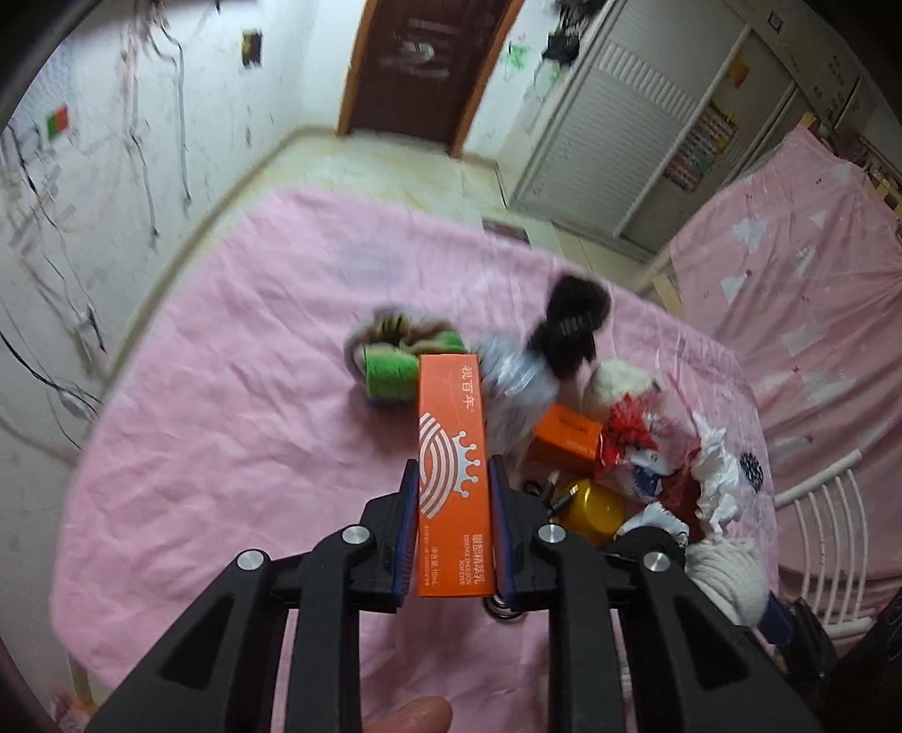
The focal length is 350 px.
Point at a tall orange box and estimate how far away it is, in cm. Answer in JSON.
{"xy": [455, 517], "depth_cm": 10.3}
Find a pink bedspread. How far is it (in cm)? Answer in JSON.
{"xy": [236, 436], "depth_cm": 14.2}
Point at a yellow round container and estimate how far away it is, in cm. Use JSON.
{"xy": [596, 515], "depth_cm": 15.7}
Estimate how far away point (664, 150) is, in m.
1.37
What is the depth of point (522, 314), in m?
0.25
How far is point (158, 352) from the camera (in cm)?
14.6
